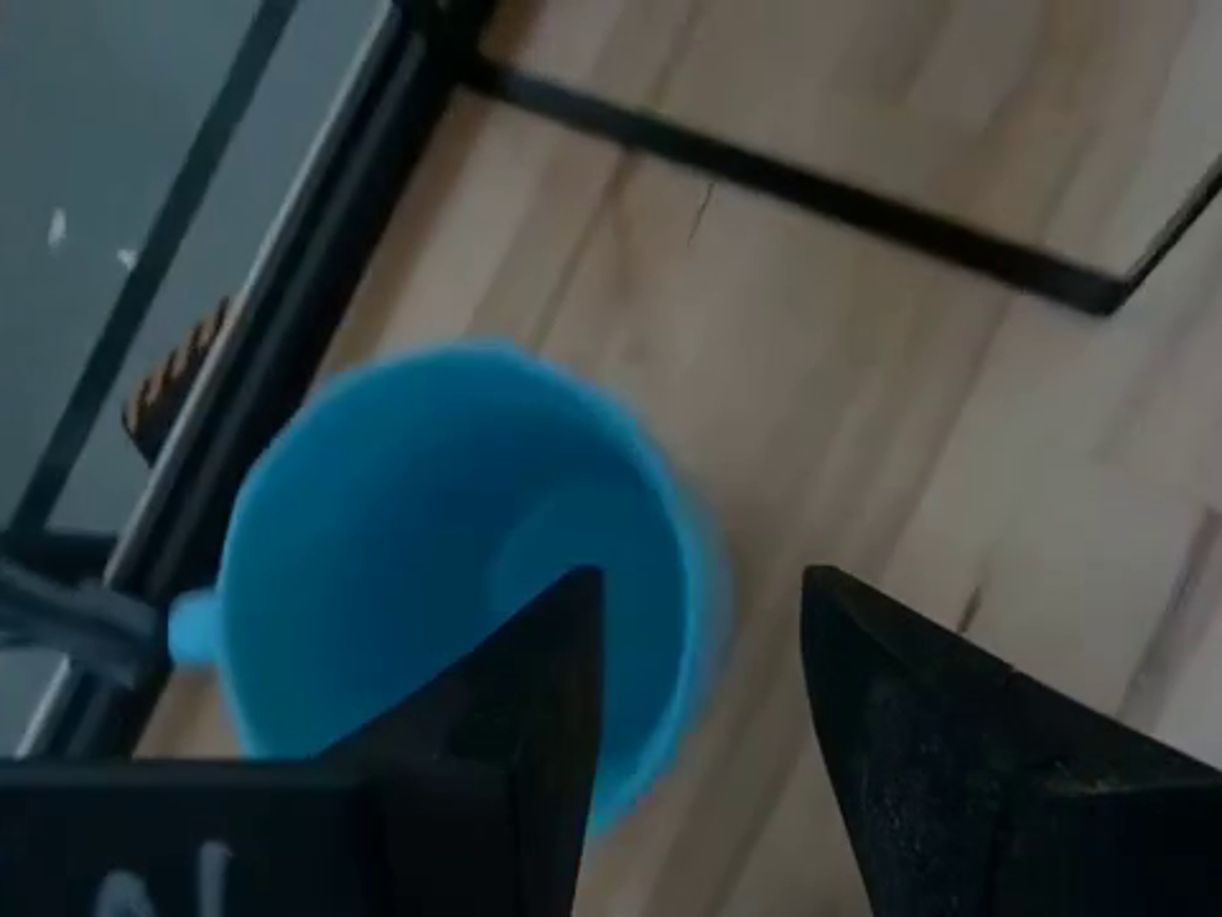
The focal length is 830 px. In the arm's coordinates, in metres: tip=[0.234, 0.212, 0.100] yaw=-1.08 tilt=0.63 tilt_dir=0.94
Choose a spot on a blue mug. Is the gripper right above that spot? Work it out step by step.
Blue mug: pixel (446, 574)
Where the gripper would land: (808, 625)
Offset right in the picture ~ -0.074 m
Offset up in the picture ~ 0.011 m
Picture right, in the arm's axes = (cos(yaw), sin(yaw)) = (cos(-1.08), sin(-1.08)) = (0.471, -0.882)
Picture up, in the arm's axes = (-sin(yaw), cos(yaw)) = (0.882, 0.471)
Move = offset right * picture right + offset up * picture up = -0.074 * (0.471, -0.882) + 0.011 * (0.882, 0.471) = (-0.025, 0.070) m
Goal = tip + move = (0.234, 0.212) + (-0.025, 0.070) = (0.209, 0.282) m
Distance to move = sqrt((-0.025)**2 + 0.070**2) = 0.074 m
Lined up (within 0.02 m)? 0.074 >= 0.02, so no
